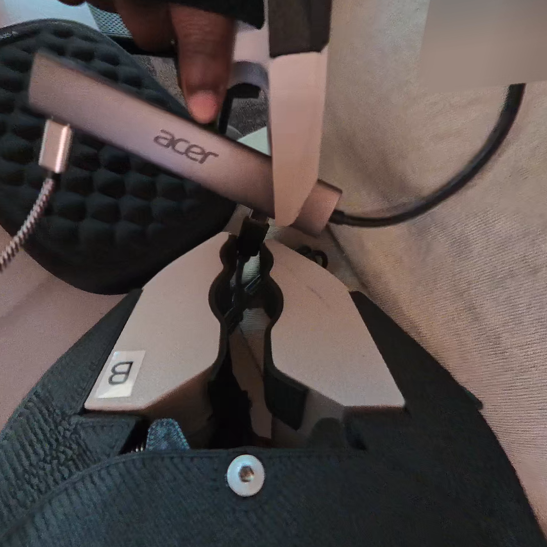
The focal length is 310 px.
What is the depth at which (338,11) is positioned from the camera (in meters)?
0.160

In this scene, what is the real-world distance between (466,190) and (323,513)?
0.130 metres

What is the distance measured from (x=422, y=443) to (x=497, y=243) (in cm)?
10.0

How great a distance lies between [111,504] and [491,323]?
138 mm

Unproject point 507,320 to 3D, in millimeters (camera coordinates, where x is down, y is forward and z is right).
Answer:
(17, 128, 88)

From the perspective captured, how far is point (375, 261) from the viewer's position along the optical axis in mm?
156

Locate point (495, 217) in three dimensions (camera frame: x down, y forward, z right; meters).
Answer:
(-0.023, 0.129, 0.085)

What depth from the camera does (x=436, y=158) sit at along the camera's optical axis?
13.8cm

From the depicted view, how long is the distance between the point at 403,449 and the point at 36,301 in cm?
17.1

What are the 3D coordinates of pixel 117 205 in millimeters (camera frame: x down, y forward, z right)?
(-37, 160, -84)

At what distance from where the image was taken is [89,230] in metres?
0.151

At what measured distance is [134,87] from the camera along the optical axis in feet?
0.612

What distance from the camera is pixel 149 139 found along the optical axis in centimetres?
11.0

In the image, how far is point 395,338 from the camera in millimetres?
86

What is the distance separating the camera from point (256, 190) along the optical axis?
0.117 m

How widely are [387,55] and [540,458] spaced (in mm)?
179

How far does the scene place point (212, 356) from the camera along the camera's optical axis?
7.8 centimetres

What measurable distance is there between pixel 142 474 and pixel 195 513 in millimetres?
11
